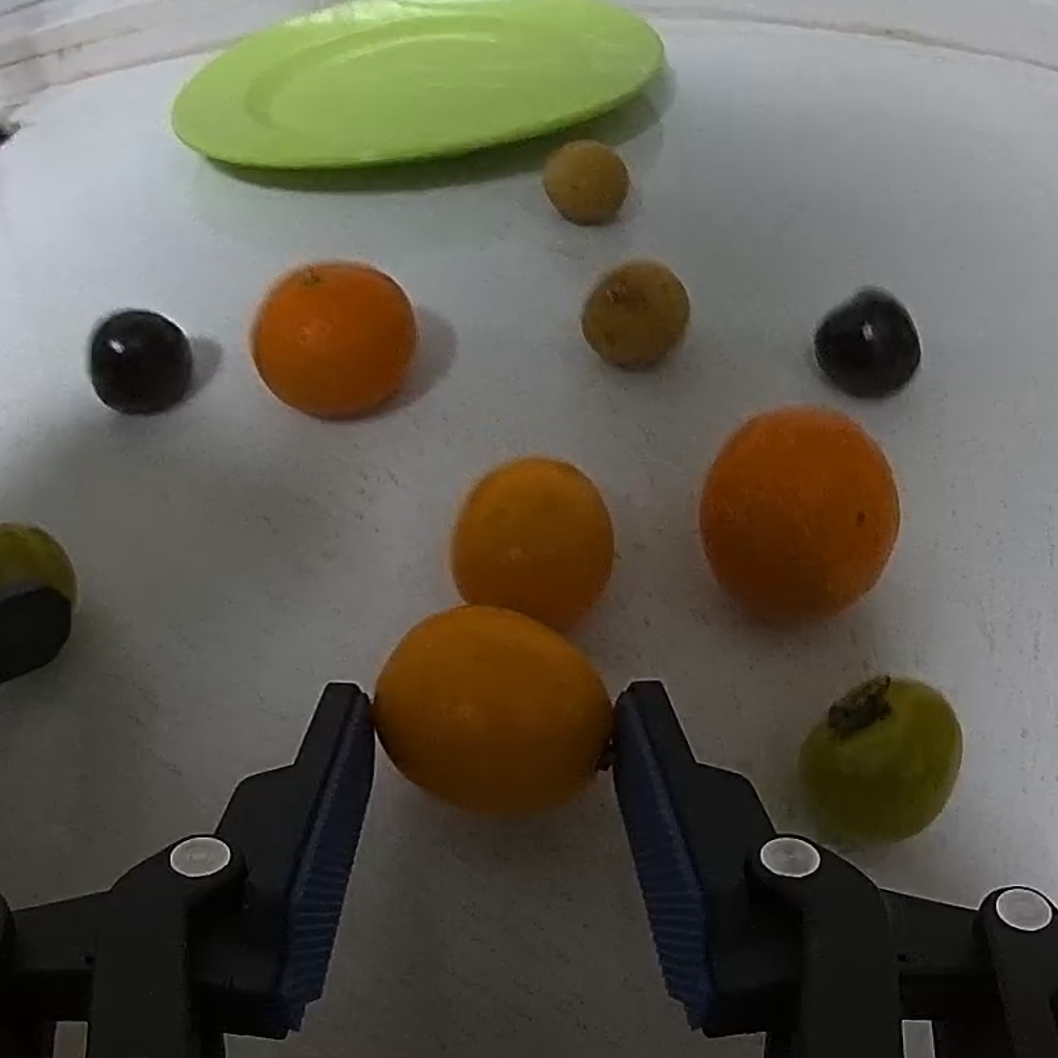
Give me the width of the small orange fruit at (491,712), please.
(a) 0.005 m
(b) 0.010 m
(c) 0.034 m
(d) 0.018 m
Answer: c
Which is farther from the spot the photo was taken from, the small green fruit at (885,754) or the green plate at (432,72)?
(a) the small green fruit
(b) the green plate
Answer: b
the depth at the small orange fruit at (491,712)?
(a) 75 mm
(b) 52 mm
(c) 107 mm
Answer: c
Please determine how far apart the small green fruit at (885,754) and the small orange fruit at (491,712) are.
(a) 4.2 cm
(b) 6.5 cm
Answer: b
